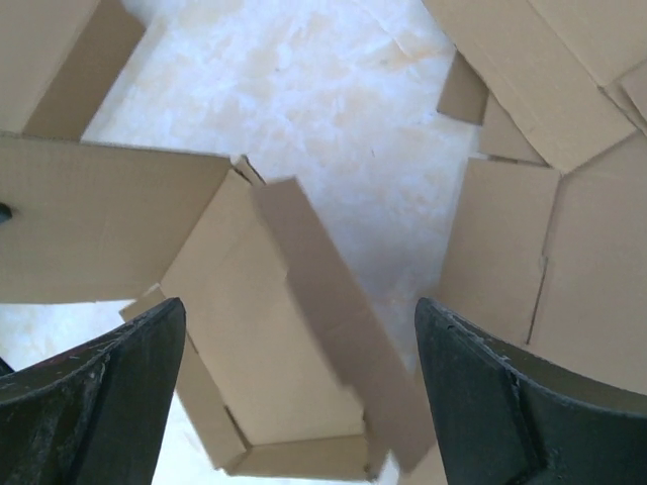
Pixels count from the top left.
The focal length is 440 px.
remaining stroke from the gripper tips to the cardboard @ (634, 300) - 7 centimeters
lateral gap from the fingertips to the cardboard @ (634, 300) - right by 21 centimeters
